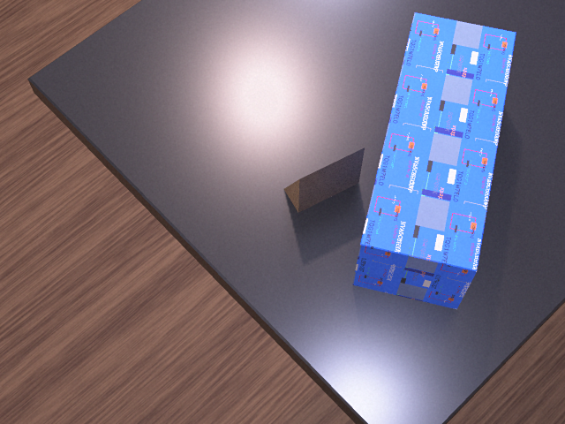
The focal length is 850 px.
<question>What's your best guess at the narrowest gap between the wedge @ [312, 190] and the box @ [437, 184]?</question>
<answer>1.6 centimetres</answer>
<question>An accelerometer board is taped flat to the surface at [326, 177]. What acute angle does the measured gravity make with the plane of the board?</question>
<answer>0°</answer>
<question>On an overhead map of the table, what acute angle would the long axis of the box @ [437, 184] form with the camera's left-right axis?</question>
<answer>76°</answer>
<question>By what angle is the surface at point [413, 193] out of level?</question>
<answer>0°</answer>
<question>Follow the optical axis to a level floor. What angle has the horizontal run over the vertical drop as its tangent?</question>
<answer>26°</answer>
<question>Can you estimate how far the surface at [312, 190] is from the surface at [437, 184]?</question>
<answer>12.1 centimetres</answer>
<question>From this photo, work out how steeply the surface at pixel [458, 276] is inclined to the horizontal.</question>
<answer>90°</answer>
